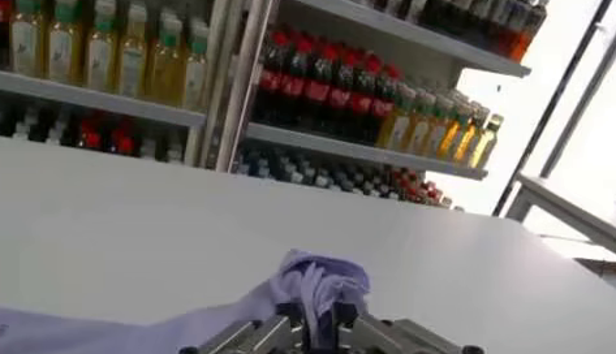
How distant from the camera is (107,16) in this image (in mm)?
947

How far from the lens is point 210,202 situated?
0.506m

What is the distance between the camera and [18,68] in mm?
913

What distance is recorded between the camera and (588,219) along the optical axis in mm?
1114

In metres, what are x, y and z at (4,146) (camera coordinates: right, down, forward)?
(-0.340, -0.034, 0.467)

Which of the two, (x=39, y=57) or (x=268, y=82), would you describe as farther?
(x=268, y=82)

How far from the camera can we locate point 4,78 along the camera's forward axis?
89.0cm

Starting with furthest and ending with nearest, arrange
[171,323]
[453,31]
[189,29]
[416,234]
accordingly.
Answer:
1. [453,31]
2. [189,29]
3. [416,234]
4. [171,323]

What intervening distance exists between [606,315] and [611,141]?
2560 mm

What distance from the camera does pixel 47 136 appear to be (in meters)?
1.044

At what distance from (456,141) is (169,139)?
2.935 ft

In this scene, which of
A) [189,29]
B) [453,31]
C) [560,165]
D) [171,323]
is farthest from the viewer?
[560,165]

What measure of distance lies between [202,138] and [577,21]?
187.3cm

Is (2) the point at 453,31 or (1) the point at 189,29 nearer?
(1) the point at 189,29

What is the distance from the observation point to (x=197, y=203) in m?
0.491

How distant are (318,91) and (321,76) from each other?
1.62 inches

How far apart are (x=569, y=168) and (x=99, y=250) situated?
2.876 meters

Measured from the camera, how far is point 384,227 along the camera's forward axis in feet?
2.004

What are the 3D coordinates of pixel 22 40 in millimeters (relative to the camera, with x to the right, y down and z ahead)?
(-602, -286, 894)

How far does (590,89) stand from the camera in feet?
7.954

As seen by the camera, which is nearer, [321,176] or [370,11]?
[370,11]

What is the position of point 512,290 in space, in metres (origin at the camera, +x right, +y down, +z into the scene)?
(0.265, 0.148, 0.558)

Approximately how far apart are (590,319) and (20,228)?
659 millimetres
